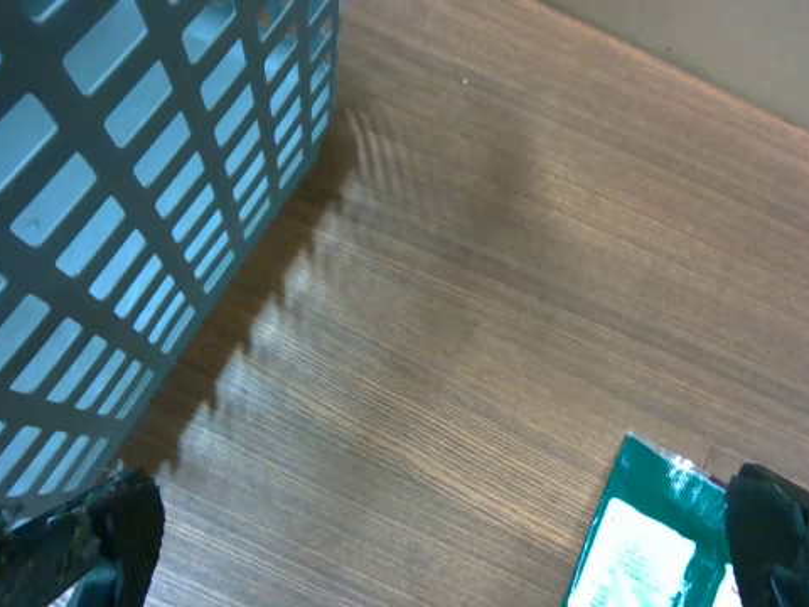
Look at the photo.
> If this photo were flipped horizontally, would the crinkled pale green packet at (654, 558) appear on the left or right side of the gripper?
Left.
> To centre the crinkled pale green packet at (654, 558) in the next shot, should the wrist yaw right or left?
Right.
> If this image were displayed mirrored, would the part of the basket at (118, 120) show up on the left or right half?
Right.
